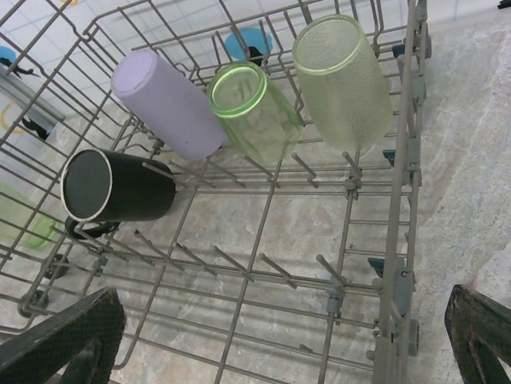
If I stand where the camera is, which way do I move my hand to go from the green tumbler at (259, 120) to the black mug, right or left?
Left
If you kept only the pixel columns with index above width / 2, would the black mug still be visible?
No
